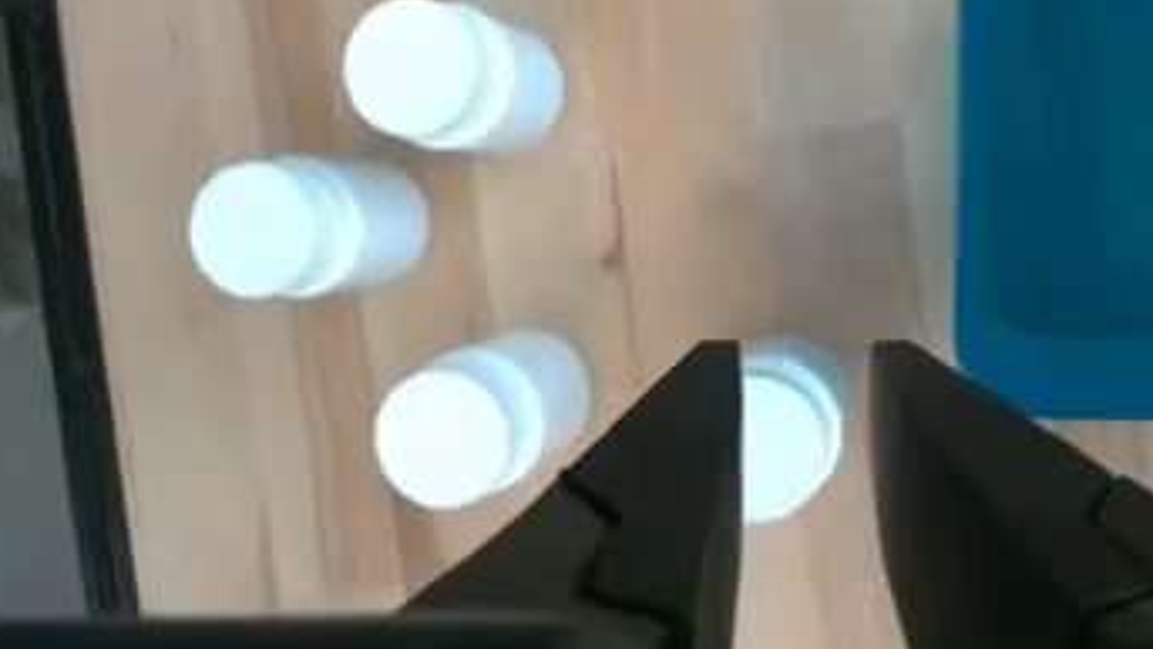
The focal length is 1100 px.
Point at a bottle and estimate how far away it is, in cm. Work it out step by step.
Location: (307, 220)
Endpoints: (309, 156), (309, 297)
Size in the image = 297 − 156 = 141 px
Physical size ≈ 3.8 cm
Depth = focal length × physical size / size in the image = 1100 × 3.8 / 141 = 29.6 cm
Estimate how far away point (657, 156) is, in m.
0.34
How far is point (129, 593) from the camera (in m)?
0.37
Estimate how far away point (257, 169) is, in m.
0.28
